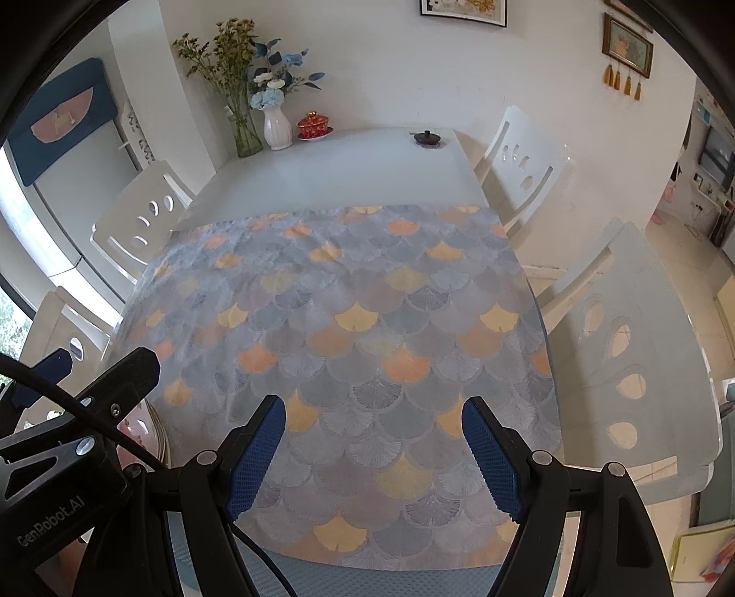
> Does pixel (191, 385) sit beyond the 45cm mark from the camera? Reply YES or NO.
NO
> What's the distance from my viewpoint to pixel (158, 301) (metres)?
0.442
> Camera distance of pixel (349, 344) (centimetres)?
35.8
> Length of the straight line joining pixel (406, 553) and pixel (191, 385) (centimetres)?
35.0
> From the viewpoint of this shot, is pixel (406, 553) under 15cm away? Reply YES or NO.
NO
